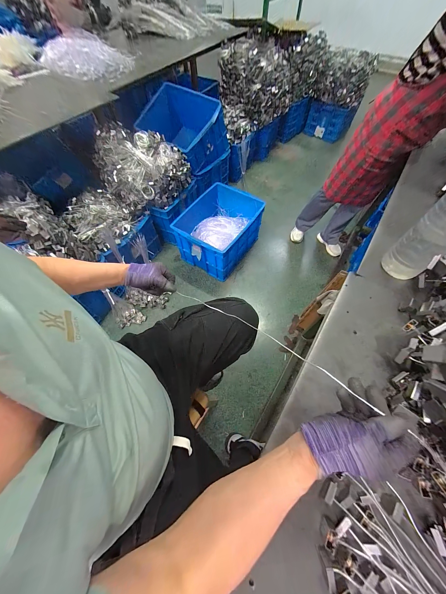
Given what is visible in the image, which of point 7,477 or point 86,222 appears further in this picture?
point 86,222

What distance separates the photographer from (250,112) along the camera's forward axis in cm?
175.8

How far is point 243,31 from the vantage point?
1.566m

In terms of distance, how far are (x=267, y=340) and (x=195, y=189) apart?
4.062 ft

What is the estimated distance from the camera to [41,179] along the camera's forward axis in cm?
149.0

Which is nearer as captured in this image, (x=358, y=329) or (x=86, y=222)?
(x=358, y=329)

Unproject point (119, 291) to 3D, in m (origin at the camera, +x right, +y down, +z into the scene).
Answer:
(-0.694, -0.036, 1.364)

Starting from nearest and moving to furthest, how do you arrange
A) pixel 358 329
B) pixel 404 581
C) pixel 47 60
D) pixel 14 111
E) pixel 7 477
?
1. pixel 7 477
2. pixel 404 581
3. pixel 358 329
4. pixel 14 111
5. pixel 47 60

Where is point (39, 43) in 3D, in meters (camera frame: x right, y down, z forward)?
(-1.233, -1.703, 1.365)

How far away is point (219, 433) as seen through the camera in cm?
102.3

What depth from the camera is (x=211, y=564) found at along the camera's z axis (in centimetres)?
21.4

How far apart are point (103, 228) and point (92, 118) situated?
0.671m

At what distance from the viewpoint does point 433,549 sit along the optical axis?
1.060 feet

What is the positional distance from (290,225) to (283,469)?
1.632 meters

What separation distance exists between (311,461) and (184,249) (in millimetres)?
1325

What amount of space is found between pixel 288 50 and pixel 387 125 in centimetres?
156.9

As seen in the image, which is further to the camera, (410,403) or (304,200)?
(304,200)

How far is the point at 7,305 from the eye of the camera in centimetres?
18.1

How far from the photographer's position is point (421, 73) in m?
0.736

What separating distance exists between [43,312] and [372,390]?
407mm

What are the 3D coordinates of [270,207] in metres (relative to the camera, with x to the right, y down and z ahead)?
(0.408, -0.772, 1.744)

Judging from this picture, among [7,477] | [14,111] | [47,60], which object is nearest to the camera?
[7,477]

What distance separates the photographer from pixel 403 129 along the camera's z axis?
854mm
